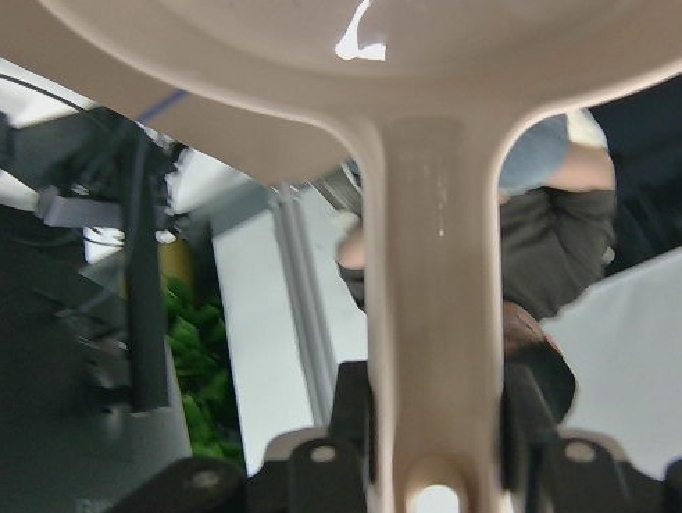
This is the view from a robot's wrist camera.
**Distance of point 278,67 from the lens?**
Estimated at 7.8 inches.

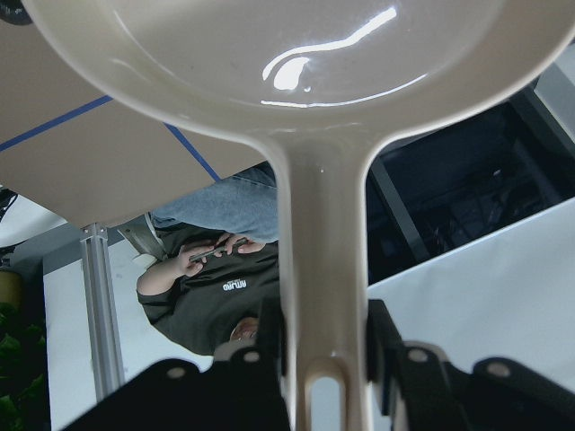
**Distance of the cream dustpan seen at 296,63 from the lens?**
Estimated at 7.4 inches.

